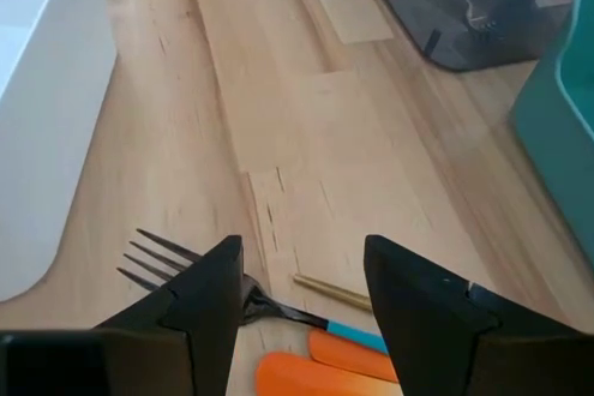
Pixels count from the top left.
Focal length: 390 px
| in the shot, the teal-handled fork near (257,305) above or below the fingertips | below |
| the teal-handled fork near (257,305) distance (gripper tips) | 3.1 inches |
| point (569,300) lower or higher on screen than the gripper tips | lower |
